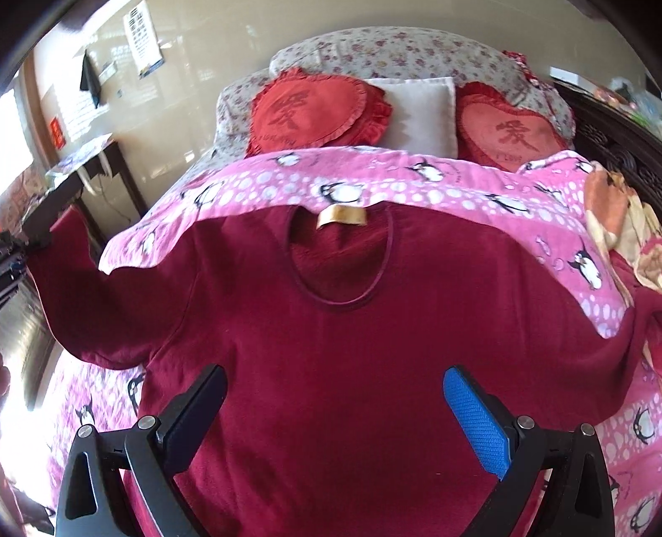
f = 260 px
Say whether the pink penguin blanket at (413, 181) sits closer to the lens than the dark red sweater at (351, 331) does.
Nope.
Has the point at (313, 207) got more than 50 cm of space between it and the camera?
Nope.
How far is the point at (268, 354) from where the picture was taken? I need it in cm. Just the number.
20.1
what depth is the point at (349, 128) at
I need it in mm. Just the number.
543
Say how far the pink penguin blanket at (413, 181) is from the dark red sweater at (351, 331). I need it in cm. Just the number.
20.0
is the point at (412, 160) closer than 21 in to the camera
Yep.
